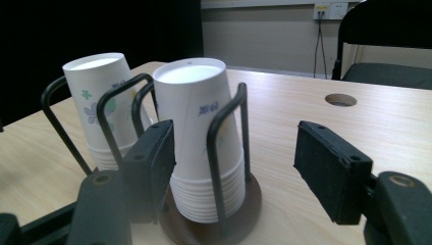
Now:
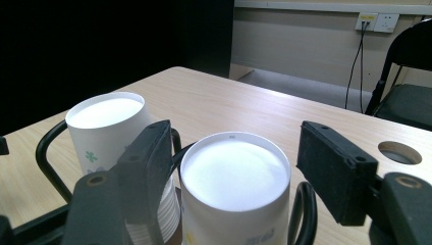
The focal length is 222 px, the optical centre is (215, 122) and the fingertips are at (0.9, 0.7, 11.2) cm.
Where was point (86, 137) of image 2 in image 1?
[81, 77]
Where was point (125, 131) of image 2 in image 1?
[111, 72]
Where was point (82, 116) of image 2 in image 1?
[76, 67]
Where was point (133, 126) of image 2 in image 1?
[117, 69]
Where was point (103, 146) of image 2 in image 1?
[95, 84]
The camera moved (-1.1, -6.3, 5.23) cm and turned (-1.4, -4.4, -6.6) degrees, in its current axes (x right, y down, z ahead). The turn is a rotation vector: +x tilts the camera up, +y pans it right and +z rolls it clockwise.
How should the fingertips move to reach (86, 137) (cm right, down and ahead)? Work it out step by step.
Same point in image 1: (81, 77)
Lens distortion: small
Without the rotation = (81, 77) rotated by (1.4, 4.4, 6.6) degrees = (109, 60)
Disparity in y = 60 - 137 = -77 px
Pixels from centre = 60 - 122 = -62 px
Depth = (focal length · move down - pixels from centre · move ahead) / disparity = (222 · (-6.3) - (-62) · 5.23) / (-77) = (-1398.6 - (-324.26)) / (-77) = -1074.34 / (-77) = 14.0 cm
Right of the camera = (x - centre x) · depth / focal length = (86 - 215) · 14.0 / 222 = -8.1 cm
Down from the camera = (y - centre y) · depth / focal length = (137 - 122) · 14.0 / 222 = 0.9 cm
Offset = (right, down, depth) - fingertips = (-8.1, 0.9, 14.0) - (0.9, 0.7, 11.2) = (-9.0, 0.2, 2.8) cm
Would closing now pinch that exact spot? no
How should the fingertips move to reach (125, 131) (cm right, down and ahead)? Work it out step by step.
Same point in image 1: (111, 72)
Lens distortion: small
Without the rotation = (111, 72) rotated by (1.4, 4.4, 6.6) degrees = (137, 58)
Disparity in y = 58 - 131 = -73 px
Pixels from centre = 58 - 122 = -64 px
Depth = (focal length · move down - pixels from centre · move ahead) / disparity = (222 · (-6.3) - (-64) · 5.23) / (-73) = (-1398.6 - (-334.72)) / (-73) = -1063.88 / (-73) = 14.6 cm
Right of the camera = (x - centre x) · depth / focal length = (125 - 215) · 14.6 / 222 = -5.9 cm
Down from the camera = (y - centre y) · depth / focal length = (131 - 122) · 14.6 / 222 = 0.6 cm
Offset = (right, down, depth) - fingertips = (-5.9, 0.6, 14.6) - (0.9, 0.7, 11.2) = (-6.8, -0.1, 3.4) cm
Would closing now pinch that exact spot? no
